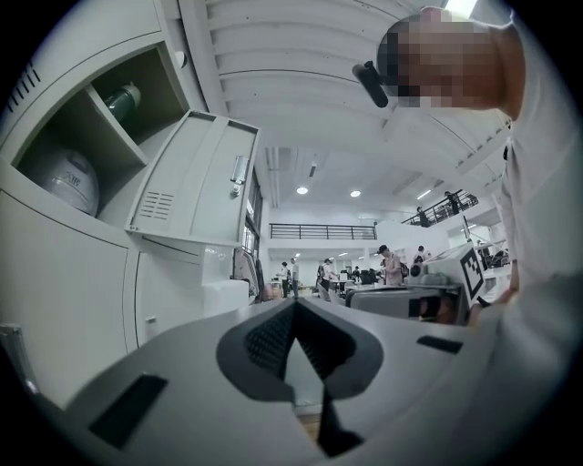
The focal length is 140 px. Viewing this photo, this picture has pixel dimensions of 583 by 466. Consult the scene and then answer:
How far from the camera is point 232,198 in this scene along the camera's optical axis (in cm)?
31.8

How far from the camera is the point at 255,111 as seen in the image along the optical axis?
3.768 feet

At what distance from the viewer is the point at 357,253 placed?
5981mm

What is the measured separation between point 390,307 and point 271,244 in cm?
605.4

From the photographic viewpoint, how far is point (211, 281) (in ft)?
1.905

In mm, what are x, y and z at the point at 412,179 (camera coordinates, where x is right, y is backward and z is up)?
(4762, -4327, 2077)

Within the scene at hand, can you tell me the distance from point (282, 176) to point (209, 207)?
5.271 metres

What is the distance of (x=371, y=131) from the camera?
1294 mm

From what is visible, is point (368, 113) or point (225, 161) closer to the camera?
point (225, 161)

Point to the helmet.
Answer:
(69, 177)

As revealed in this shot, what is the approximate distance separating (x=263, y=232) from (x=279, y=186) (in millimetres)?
2101

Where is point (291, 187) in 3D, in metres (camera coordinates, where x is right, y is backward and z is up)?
(-0.074, -5.709, 1.853)

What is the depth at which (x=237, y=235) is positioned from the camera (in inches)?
11.87

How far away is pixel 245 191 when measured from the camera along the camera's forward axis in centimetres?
33.7

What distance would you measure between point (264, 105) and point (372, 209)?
268.03 inches

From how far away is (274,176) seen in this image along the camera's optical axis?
5.104 metres

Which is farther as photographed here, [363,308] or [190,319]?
[190,319]
